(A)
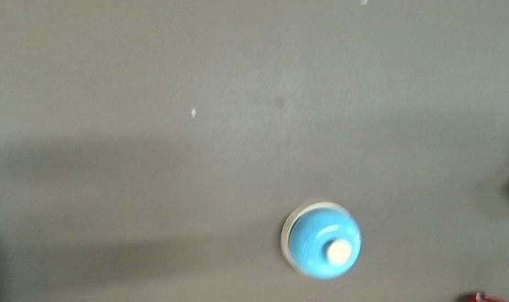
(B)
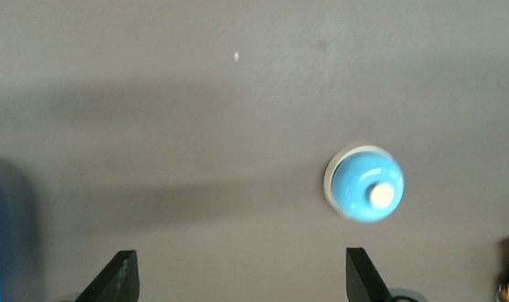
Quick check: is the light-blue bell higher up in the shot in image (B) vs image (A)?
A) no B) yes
B)
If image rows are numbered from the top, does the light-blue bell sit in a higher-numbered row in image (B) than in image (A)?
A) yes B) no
B)
